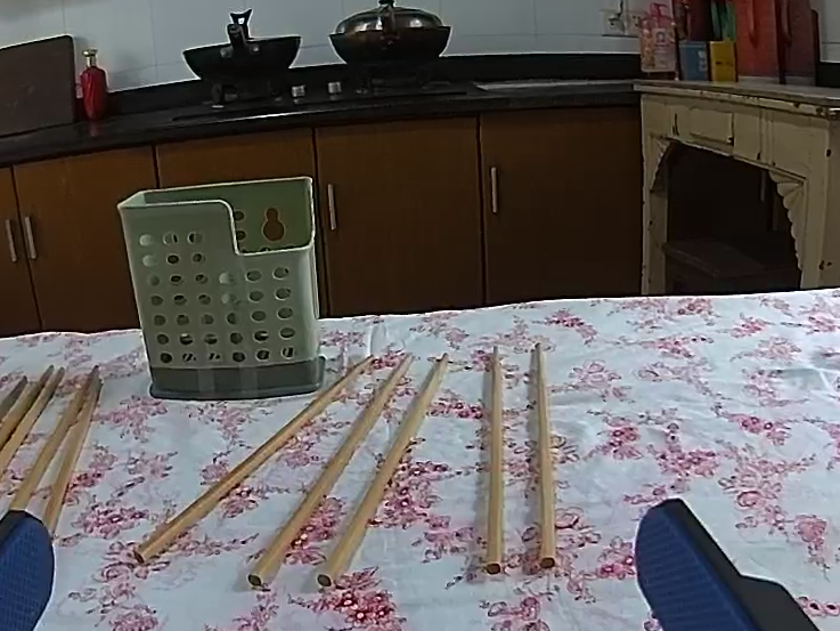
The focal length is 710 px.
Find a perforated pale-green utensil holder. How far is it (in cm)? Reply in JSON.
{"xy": [223, 256], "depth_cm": 45.8}
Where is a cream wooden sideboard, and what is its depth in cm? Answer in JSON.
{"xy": [838, 153], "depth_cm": 77.5}
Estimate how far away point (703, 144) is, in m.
1.175
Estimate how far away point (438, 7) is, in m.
1.987
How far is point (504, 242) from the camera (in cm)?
164.9
